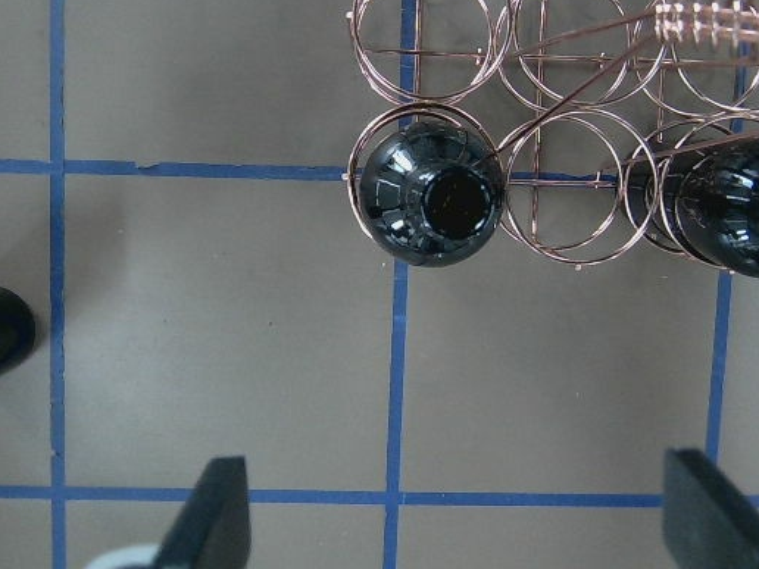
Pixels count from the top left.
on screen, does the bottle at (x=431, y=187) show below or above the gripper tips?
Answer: Above.
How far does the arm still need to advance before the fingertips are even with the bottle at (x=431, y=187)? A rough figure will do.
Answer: Approximately 3 inches.
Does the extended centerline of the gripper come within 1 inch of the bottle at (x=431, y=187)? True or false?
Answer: False.
